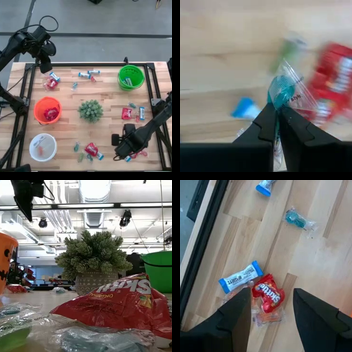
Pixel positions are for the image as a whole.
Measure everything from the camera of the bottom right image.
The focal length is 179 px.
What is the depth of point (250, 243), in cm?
38.6
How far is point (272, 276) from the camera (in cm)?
38.3
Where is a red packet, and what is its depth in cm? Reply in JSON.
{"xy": [268, 295], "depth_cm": 35.6}
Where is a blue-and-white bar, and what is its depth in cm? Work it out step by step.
Location: (239, 278)
Edges: (221, 287), (260, 267)
Size in pixels = √((260 - 221)² + (287 - 267)²) = 44 px
Real size ≈ 9.2 cm
Depth = focal length · real size / size in pixels = 179 · 9.2 / 44 = 37.4 cm
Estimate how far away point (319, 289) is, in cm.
37.7
